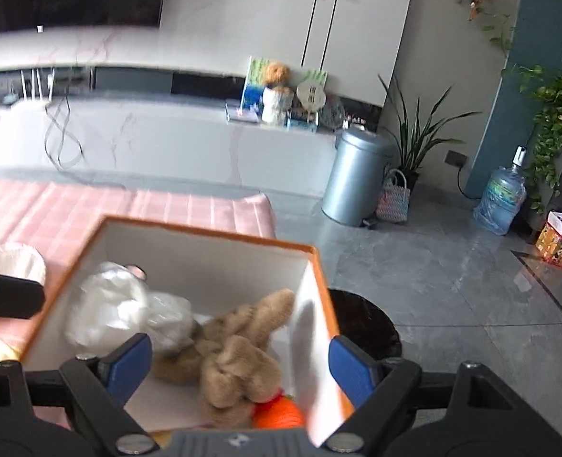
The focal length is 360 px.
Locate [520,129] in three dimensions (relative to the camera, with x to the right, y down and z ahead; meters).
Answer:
(1.569, -0.664, 1.882)

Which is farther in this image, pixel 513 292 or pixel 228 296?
pixel 513 292

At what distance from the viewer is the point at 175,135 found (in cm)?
145.0

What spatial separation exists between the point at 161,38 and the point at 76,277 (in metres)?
1.552

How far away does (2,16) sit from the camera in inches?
42.74

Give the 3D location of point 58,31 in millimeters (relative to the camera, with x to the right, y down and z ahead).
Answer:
(-1027, -986, 1289)

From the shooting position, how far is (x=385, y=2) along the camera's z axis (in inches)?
57.93

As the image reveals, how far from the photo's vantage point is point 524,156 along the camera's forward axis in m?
1.835

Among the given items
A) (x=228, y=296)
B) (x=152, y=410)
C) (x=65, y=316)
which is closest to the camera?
(x=65, y=316)

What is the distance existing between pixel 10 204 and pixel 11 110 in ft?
3.881

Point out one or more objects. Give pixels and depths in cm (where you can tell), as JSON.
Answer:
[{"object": "water bottle", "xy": [500, 197]}, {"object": "tan plush toy", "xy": [242, 354], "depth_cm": 24.2}, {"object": "orange ball", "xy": [278, 414], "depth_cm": 25.0}, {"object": "orange-rimmed box", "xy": [198, 234], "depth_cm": 32.2}]

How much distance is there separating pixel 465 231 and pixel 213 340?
1933 mm

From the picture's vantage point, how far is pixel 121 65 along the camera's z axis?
57.43 inches

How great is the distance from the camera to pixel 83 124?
4.383ft

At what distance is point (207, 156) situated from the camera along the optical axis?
5.005 ft

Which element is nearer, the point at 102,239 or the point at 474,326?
the point at 102,239

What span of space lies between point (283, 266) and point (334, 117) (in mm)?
1484

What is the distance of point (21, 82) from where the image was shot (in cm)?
134.6
